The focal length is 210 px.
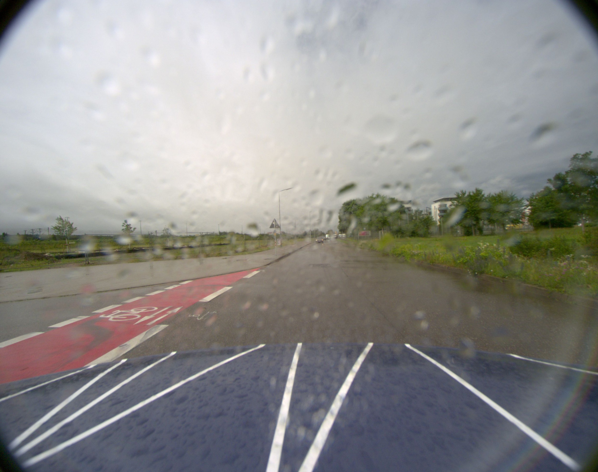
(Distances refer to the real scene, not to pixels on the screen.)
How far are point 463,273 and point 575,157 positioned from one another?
31126 mm

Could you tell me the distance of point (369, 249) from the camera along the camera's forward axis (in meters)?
21.4

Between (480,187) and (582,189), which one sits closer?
(582,189)

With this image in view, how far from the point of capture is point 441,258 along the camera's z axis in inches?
366

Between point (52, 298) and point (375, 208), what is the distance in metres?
34.3

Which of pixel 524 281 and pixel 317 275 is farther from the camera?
pixel 317 275

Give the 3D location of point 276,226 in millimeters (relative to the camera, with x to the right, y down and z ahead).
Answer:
(-1802, -939, 16325)

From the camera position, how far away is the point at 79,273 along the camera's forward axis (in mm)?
11203

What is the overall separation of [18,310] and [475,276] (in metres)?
13.2

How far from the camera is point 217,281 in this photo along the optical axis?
318 inches

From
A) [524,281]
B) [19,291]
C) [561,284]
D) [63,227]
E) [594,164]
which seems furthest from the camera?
[63,227]

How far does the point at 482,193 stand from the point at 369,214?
19507 mm

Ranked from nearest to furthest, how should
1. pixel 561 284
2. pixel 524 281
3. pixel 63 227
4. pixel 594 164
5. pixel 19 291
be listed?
pixel 561 284 → pixel 524 281 → pixel 19 291 → pixel 594 164 → pixel 63 227

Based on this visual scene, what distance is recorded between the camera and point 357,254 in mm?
17178

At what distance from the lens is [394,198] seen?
77984mm

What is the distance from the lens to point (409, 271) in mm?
11906

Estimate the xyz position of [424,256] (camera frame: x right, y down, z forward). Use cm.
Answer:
(615, 89, 1037)

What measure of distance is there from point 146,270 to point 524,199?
66360 mm

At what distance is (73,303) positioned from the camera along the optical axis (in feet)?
19.3

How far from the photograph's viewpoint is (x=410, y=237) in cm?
3039

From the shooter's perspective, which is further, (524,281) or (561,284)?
(524,281)

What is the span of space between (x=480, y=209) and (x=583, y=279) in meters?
40.9

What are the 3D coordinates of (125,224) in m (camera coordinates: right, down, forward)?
(-32.12, -2.53, 38.70)
